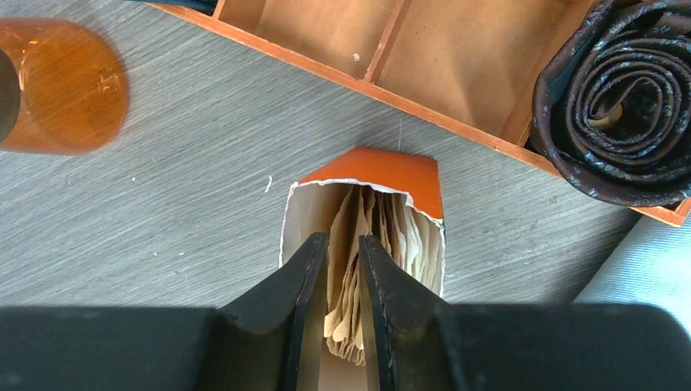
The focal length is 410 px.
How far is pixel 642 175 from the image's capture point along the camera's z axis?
0.19 m

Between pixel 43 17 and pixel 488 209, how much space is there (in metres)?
0.33

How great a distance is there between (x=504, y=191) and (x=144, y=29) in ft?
0.85

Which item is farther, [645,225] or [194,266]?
[194,266]

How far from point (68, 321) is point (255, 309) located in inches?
1.87

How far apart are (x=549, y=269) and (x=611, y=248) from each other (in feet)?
0.13

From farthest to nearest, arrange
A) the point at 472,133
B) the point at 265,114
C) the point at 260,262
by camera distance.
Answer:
the point at 260,262
the point at 265,114
the point at 472,133

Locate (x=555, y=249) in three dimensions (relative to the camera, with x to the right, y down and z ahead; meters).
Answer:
(0.135, 0.035, 0.258)

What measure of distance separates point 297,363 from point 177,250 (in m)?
0.25

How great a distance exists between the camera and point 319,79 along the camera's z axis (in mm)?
257

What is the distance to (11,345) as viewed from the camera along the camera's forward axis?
32 millimetres

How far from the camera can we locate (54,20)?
254mm

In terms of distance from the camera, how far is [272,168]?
0.901 ft

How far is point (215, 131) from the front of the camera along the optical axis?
0.28 meters

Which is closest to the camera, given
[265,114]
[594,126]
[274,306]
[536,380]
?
[536,380]

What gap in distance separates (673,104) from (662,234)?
0.07 meters

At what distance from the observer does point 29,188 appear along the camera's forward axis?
0.31 meters

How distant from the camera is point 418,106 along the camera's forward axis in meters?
0.20

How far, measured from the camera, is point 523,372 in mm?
31

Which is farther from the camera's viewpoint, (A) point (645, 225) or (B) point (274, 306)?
(A) point (645, 225)

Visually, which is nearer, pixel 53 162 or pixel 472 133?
pixel 472 133

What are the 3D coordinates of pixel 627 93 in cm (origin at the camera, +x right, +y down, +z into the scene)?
(15.4, -5.5, 21.6)

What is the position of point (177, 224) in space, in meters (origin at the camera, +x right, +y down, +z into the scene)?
(-0.122, 0.021, 0.294)
